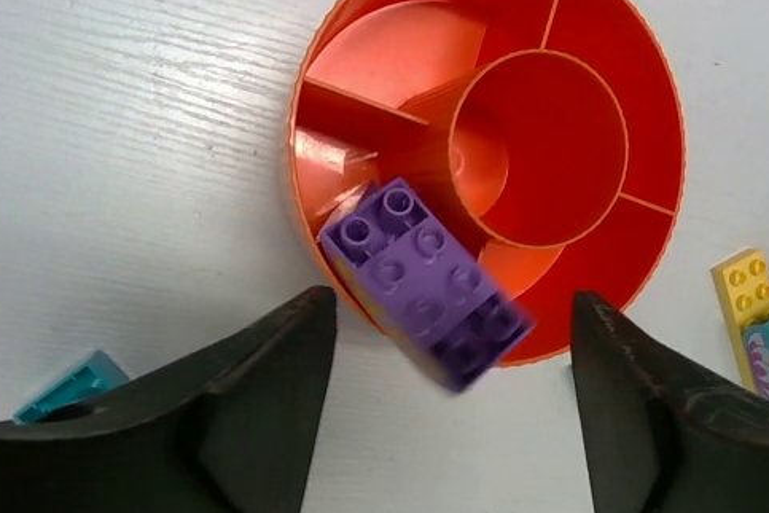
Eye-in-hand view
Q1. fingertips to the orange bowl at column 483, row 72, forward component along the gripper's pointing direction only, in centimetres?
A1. 7 cm along the approach axis.

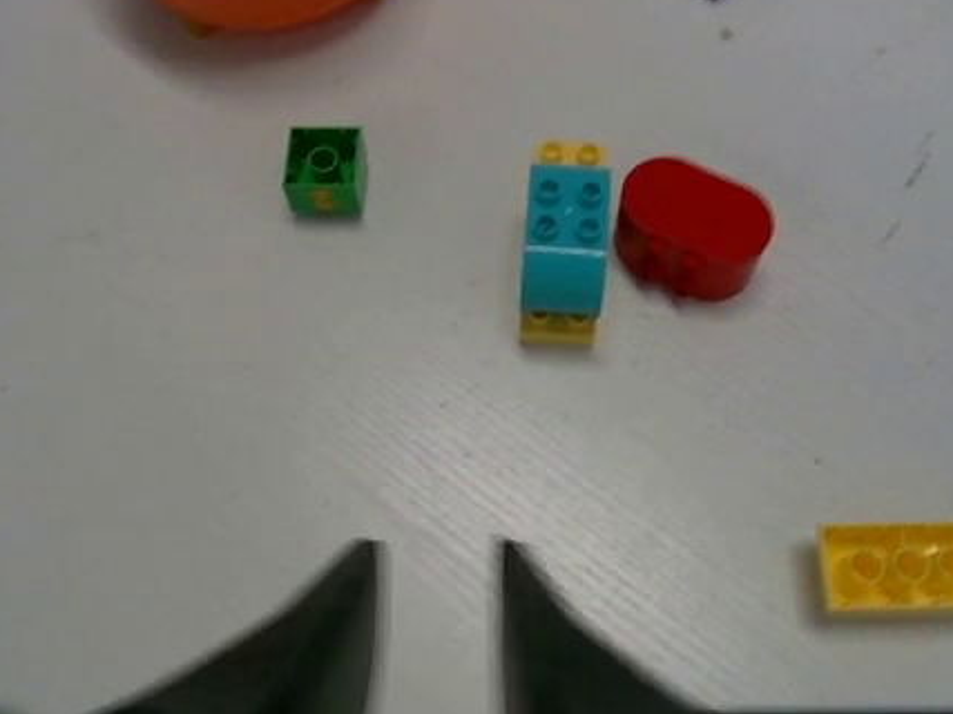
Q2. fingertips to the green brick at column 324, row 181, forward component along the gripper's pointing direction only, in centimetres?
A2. 25 cm along the approach axis.

